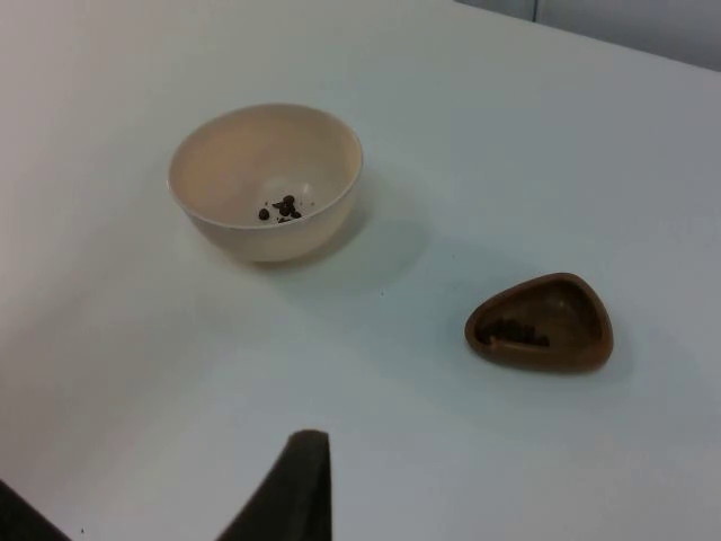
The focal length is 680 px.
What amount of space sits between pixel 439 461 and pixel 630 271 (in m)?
0.212

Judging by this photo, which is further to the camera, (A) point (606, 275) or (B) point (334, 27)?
(B) point (334, 27)

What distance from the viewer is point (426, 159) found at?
2.006ft

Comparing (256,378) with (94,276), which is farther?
(94,276)

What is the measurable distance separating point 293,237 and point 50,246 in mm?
225

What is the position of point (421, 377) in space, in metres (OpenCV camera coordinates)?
(0.042, 0.058, 0.460)

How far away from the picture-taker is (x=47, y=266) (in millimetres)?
553

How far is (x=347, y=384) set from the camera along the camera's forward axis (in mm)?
460

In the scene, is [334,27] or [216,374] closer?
[216,374]

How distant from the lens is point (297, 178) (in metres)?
0.582

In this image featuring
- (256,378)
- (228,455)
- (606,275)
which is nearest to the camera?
(228,455)

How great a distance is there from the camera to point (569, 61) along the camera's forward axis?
699 millimetres

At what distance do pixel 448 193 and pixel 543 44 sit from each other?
254 millimetres

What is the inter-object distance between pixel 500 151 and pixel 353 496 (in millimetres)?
344

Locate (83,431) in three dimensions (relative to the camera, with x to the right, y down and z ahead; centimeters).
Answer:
(-17.9, 9.2, 45.1)

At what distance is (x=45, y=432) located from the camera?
1.483 feet

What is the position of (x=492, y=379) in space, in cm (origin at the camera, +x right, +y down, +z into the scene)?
(8.9, 5.9, 45.6)

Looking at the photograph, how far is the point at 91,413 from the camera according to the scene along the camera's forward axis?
459 mm

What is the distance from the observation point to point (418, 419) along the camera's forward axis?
43.9 centimetres

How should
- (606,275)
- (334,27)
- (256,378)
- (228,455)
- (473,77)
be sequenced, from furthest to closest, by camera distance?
(334,27) → (473,77) → (606,275) → (256,378) → (228,455)

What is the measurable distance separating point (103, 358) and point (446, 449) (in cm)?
24.8

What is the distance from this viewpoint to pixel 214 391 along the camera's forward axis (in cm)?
46.4

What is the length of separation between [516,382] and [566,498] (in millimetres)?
81
